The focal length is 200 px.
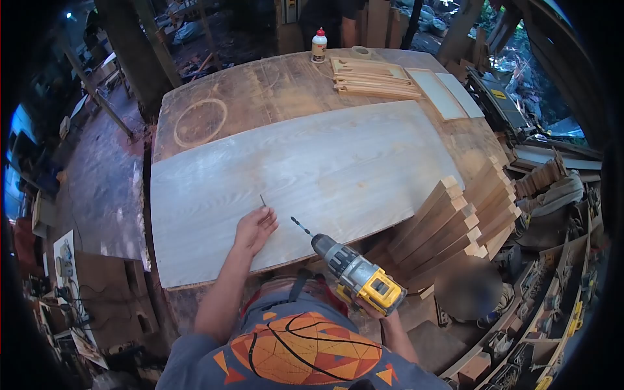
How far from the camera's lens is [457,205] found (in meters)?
0.433

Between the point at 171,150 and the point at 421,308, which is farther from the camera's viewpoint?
the point at 421,308

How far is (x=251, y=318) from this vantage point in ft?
1.506

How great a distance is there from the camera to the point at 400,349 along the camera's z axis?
0.308 meters

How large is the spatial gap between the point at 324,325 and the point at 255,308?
26.8cm

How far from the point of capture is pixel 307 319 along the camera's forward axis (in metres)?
0.334

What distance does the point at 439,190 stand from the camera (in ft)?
1.548

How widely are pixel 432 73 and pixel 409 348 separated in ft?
4.599

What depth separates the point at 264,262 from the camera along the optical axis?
0.542 meters

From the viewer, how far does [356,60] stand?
0.885 metres

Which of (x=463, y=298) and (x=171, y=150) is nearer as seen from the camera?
(x=171, y=150)

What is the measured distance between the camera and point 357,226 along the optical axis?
23.58 inches

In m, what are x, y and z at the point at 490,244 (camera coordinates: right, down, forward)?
(0.968, 0.287, 0.732)

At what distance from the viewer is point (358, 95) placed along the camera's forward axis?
30.81 inches

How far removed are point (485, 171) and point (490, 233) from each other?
1.153ft

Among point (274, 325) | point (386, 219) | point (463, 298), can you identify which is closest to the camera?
point (274, 325)

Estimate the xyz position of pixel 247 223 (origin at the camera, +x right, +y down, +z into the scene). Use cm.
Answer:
(-15.0, 7.4, 44.5)

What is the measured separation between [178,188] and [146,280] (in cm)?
134.4

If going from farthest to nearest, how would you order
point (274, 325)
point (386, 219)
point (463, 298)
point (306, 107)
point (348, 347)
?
point (463, 298) > point (306, 107) > point (386, 219) > point (274, 325) > point (348, 347)

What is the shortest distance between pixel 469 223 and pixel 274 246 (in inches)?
22.29

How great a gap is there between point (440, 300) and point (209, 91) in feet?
6.949

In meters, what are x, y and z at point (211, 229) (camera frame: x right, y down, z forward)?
(-0.310, 0.118, 0.559)
